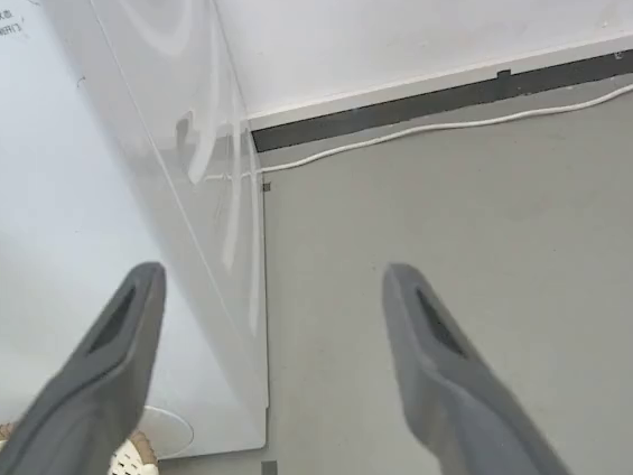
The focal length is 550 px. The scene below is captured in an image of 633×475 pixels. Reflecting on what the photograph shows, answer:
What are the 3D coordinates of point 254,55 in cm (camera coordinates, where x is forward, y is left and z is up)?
(80.8, 9.1, 26.1)

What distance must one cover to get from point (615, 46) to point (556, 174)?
225mm

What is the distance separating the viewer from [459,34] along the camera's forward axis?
832 millimetres

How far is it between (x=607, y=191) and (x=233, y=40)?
0.55 m

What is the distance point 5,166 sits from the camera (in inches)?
11.72

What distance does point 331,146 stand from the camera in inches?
35.63

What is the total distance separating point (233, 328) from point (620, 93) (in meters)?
0.74

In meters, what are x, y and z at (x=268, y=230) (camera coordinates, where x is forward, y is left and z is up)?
(0.814, 0.073, 0.013)

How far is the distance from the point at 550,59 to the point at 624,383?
0.50m

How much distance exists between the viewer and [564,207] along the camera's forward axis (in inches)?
29.54

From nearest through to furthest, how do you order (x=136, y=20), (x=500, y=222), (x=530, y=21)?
(x=136, y=20), (x=500, y=222), (x=530, y=21)

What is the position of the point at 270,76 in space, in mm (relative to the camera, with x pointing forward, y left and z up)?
(830, 71, 237)

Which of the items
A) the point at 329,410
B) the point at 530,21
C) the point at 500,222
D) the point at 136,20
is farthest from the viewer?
the point at 530,21

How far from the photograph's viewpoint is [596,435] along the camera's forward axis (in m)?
0.53

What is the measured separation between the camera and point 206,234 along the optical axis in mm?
460

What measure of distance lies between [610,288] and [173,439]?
51.1 centimetres

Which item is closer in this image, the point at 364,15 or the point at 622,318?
the point at 622,318

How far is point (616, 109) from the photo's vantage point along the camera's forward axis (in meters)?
0.88

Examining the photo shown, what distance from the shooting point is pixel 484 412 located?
8.0cm

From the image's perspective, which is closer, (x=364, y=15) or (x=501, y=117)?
(x=364, y=15)

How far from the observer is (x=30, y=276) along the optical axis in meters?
0.35

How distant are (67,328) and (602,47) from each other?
2.738ft
